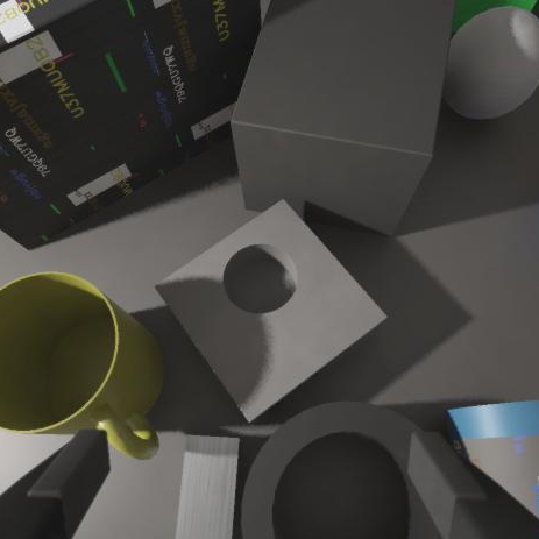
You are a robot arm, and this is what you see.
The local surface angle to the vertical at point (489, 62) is 40 degrees.
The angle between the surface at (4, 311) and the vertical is 0 degrees.
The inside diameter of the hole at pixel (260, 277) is 1.7 inches.
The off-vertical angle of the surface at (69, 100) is 0 degrees.
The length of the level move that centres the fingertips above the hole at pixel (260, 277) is 3.7 inches.
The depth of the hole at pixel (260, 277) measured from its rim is 0.9 inches.
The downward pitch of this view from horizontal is 67 degrees.
